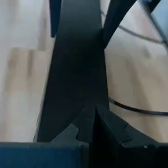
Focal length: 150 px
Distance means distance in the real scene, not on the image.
Please estimate how far the point at 100,110 lies from the point at 98,116. 0.2 inches.
distance camera the point at 98,116 3.5 inches.
how far between the point at 79,132 and the point at 121,149 0.7 inches.
Can you tell how far the point at 118,131 is from the camera? 2.6 inches.
For this image, is the point at 121,149 less than 1 inch away from the camera? True or false? False.
Compute the depth of the point at 105,111 in camera coordinates. 3.6 inches.
